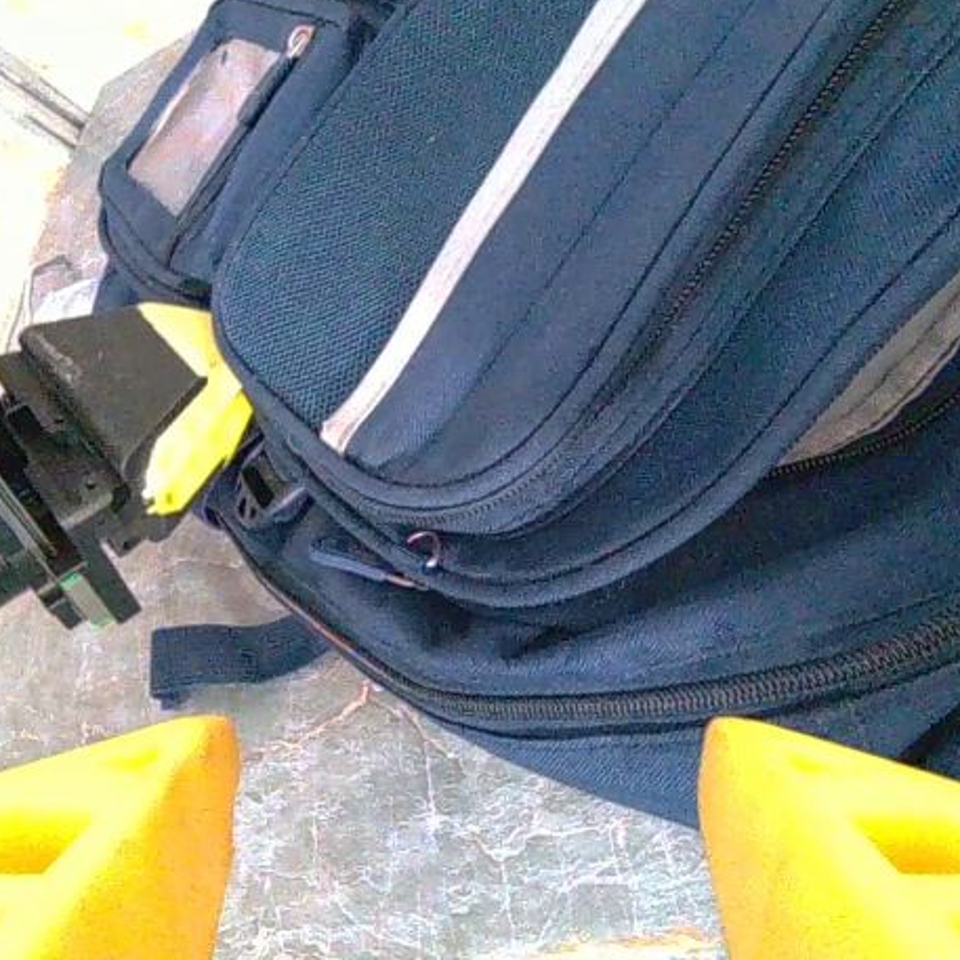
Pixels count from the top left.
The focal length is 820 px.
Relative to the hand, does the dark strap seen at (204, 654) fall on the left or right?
left

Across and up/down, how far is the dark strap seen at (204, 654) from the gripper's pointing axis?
left 105 millimeters and down 142 millimeters

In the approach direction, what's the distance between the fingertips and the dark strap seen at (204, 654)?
around 187 millimeters

